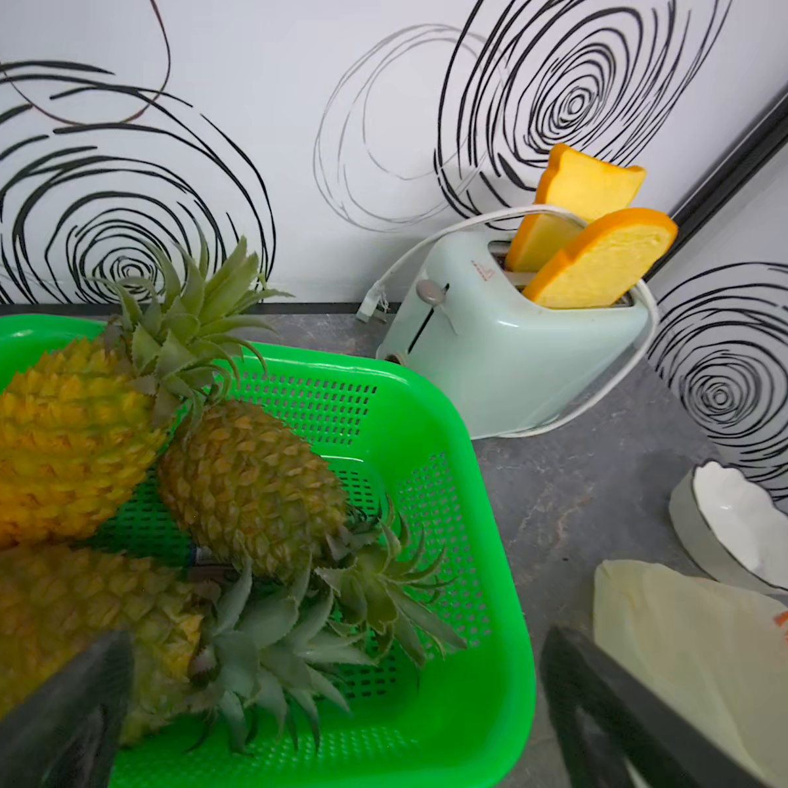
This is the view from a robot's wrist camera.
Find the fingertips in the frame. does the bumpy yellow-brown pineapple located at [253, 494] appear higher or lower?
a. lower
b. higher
b. higher
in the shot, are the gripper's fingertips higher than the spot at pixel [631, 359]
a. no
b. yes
a. no
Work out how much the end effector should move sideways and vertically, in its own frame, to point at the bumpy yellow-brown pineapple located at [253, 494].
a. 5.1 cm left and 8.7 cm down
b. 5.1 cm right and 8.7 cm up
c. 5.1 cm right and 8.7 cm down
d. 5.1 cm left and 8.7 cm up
a. 5.1 cm left and 8.7 cm down
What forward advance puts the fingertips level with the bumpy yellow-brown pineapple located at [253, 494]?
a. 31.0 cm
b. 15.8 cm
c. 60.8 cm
b. 15.8 cm
